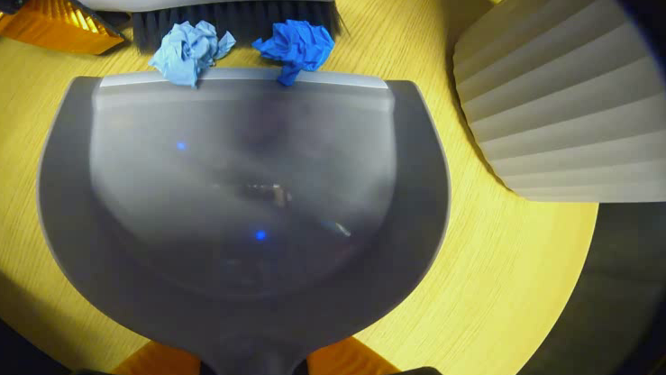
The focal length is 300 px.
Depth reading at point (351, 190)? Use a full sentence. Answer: The distance between the lens and point (351, 190) is 6.6 inches.
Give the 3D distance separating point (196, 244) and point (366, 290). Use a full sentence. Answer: A string stretched from point (196, 244) to point (366, 290) would measure 3.6 inches.
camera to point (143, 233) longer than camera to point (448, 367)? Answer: No.
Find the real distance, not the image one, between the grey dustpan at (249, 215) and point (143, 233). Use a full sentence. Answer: The straight-line distance between the grey dustpan at (249, 215) and point (143, 233) is 2.3 inches.
